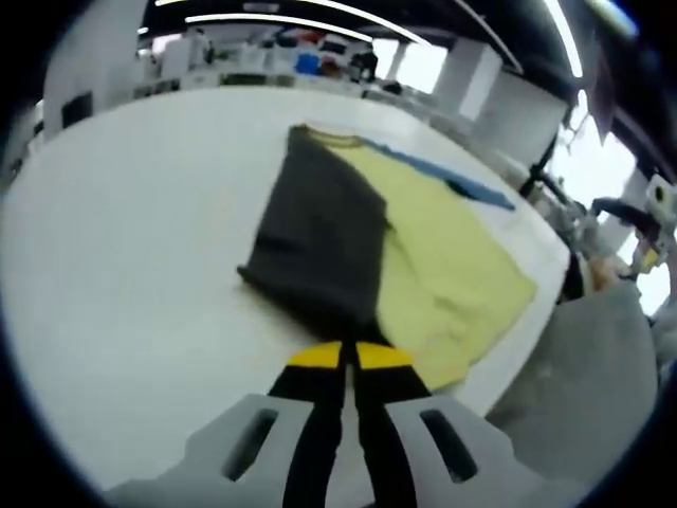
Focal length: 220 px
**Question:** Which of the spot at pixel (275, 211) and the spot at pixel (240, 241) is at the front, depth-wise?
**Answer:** spot at pixel (240, 241)

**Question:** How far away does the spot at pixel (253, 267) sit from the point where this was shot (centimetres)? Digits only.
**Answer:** 16.6

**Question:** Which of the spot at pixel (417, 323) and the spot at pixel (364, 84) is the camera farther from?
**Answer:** spot at pixel (364, 84)

